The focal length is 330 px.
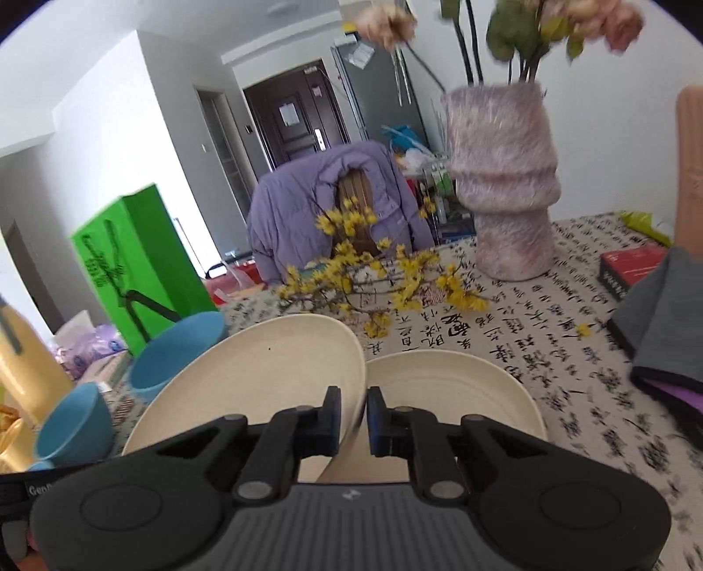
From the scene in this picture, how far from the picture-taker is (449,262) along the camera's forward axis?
0.469 m

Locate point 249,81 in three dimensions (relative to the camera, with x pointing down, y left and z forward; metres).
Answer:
(-3.347, 1.462, 3.576)

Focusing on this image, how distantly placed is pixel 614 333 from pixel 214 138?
3.746 metres

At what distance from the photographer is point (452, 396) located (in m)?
0.265

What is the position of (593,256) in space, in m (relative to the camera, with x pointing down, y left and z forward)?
(-0.086, -0.337, 0.361)

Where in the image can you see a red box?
(633,268)

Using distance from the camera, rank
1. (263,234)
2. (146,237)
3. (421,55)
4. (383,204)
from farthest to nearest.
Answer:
1. (421,55)
2. (263,234)
3. (383,204)
4. (146,237)

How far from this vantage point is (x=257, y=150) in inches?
159.13

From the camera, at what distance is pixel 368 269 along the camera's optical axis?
17.02 inches

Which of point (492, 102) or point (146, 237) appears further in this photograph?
point (146, 237)

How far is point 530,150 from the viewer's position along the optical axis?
0.278 metres

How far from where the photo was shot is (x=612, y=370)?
216 millimetres

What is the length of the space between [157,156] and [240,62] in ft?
8.275

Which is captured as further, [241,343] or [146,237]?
[146,237]

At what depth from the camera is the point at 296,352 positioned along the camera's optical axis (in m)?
0.206

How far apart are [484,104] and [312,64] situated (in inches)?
183.32

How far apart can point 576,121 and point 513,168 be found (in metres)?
0.534

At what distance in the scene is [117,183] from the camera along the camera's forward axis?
2.250 m
